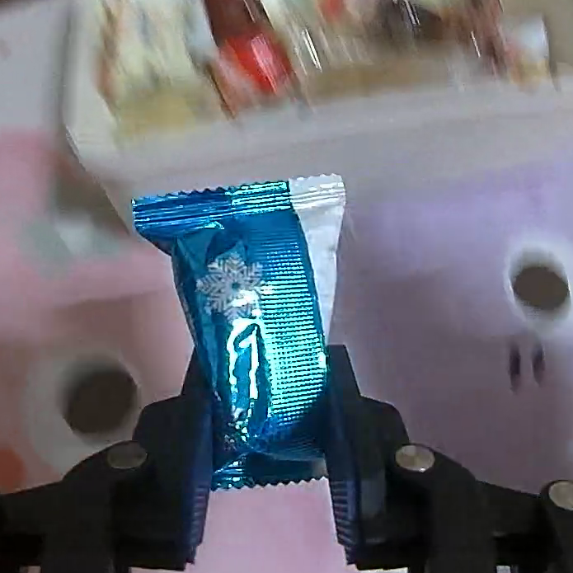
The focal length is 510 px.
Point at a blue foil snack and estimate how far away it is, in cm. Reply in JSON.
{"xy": [252, 253], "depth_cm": 10.9}
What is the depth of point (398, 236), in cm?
27.0
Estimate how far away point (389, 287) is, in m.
0.254
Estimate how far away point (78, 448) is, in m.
0.212
